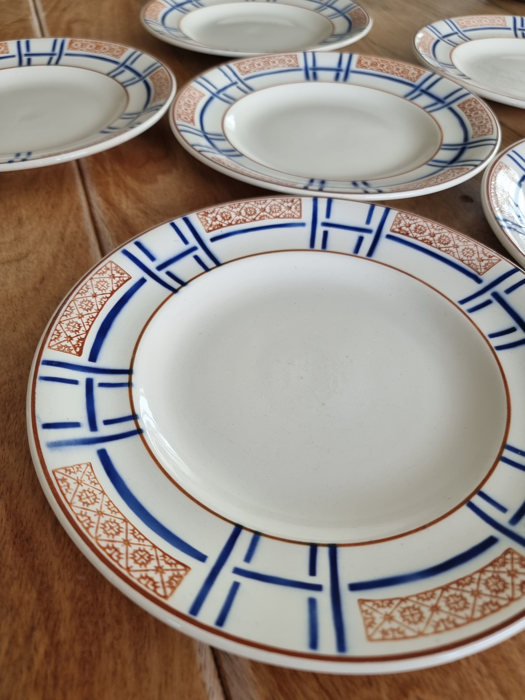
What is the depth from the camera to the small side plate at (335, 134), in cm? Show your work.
Edges: (172, 126), (499, 126)
Physical span parallel to the image plane ≈ 25.0 cm
Span in pixels = 499 − 172 = 327 px
Focal length ≈ 490 px
Distance from the camera = focal length × physical span / span in pixels = 490 × 25.0 / 327 = 37.5 cm
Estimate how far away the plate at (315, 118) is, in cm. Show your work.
Edges: (171, 109), (499, 141)
Physical span parallel to the image plane ≈ 25.1 cm
Span in pixels = √((499 − 171)² + (141 − 109)²) = 330 px
Distance from the camera = focal length × physical span / span in pixels = 490 × 25.1 / 330 = 37.3 cm
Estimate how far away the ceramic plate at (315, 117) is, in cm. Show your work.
Edges: (170, 111), (500, 141)
Physical span parallel to the image plane ≈ 25.3 cm
Span in pixels = √((500 − 170)² + (141 − 111)²) = 331 px
Distance from the camera = focal length × physical span / span in pixels = 490 × 25.3 / 331 = 37.5 cm
